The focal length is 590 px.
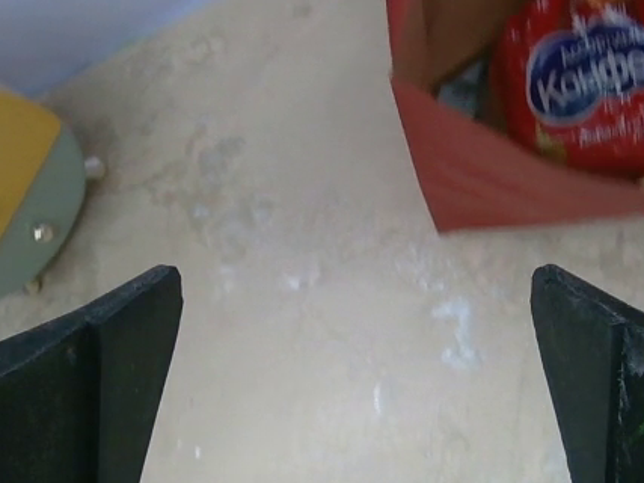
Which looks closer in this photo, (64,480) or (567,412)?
(64,480)

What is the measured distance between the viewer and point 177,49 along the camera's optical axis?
0.681 meters

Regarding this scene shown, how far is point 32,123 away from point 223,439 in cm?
34.7

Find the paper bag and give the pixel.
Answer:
(531,192)

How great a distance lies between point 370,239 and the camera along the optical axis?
0.542 m

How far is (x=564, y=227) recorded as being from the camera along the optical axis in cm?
47.1

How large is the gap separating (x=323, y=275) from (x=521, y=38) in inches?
10.77

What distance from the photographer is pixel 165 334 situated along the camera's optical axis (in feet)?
0.466

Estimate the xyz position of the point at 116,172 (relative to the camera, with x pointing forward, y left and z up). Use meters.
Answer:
(0.683, 0.231, 0.078)

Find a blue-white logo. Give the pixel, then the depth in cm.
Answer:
(619, 76), 37.0 cm

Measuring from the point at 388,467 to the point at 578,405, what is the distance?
1.348ft

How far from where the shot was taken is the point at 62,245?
0.695 meters

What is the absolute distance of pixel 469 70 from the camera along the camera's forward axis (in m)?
0.492

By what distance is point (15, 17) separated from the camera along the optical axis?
0.662m

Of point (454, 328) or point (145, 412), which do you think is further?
point (454, 328)

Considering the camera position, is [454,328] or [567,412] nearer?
[567,412]

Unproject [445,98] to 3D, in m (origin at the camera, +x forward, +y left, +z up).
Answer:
(0.514, -0.110, 0.126)

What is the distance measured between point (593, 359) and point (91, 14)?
70.8 centimetres

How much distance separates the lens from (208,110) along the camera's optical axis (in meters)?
0.645
